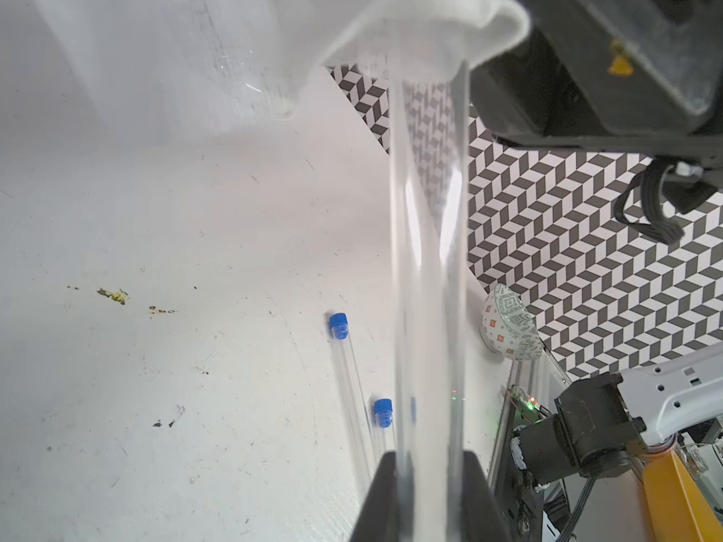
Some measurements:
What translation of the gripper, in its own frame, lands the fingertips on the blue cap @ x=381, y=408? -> Shift 2.4 centimeters to the left, 17.6 centimeters down and 16.9 centimeters forward.
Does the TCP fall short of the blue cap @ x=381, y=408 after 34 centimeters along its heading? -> Nope.
